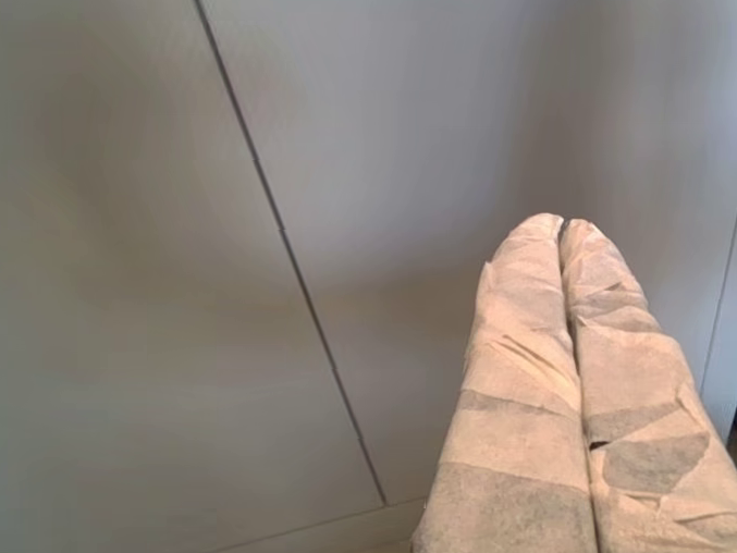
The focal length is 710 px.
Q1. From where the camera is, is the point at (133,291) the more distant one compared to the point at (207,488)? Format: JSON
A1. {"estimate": false}

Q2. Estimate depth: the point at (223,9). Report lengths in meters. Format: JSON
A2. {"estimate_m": 0.49}

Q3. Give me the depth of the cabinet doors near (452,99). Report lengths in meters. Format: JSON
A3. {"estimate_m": 0.56}

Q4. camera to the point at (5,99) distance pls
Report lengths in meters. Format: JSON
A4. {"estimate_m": 0.51}

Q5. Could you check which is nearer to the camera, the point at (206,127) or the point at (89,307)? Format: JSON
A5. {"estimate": "point at (206,127)"}

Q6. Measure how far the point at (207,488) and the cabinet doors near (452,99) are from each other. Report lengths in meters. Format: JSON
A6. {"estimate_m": 0.55}

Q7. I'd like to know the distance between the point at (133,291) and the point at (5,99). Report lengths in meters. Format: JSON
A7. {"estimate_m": 0.18}

